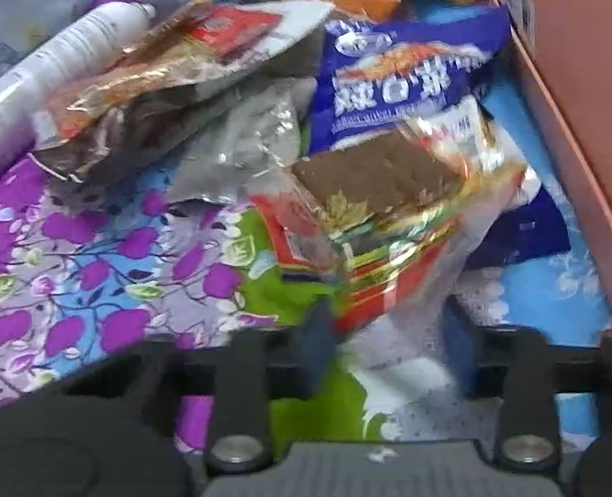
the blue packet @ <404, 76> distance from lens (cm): 24.1
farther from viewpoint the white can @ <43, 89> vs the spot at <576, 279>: white can @ <43, 89>
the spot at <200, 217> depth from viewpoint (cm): 24.3
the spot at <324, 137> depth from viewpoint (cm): 23.9
